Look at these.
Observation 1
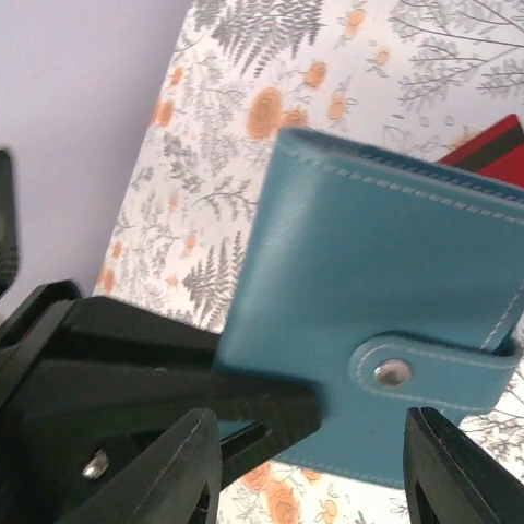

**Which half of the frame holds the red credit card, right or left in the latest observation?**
Right.

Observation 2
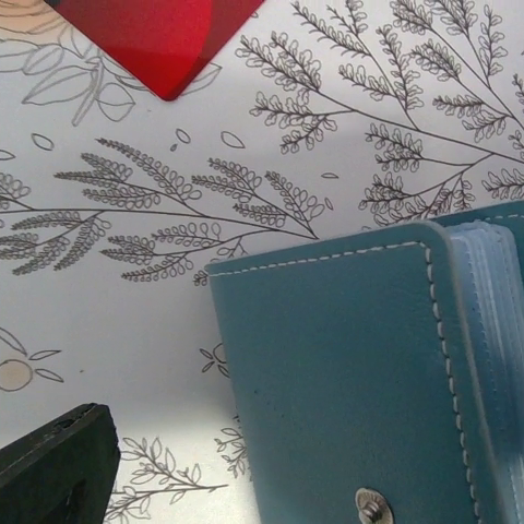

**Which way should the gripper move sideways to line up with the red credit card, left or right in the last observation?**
Left.

